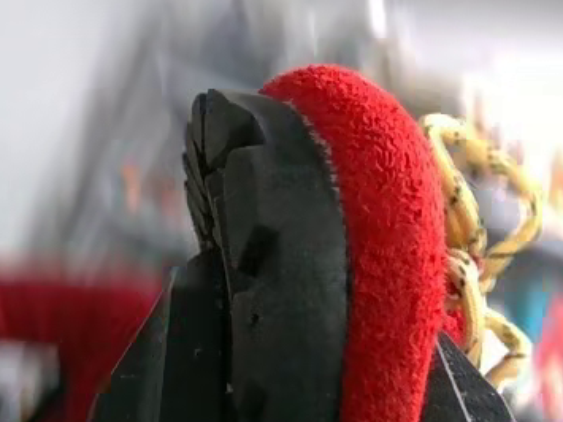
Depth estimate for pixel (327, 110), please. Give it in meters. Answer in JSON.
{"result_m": 0.071}

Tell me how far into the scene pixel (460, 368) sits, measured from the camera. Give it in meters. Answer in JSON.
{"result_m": 0.072}

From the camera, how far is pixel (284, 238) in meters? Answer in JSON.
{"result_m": 0.064}

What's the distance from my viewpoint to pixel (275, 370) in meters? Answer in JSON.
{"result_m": 0.061}

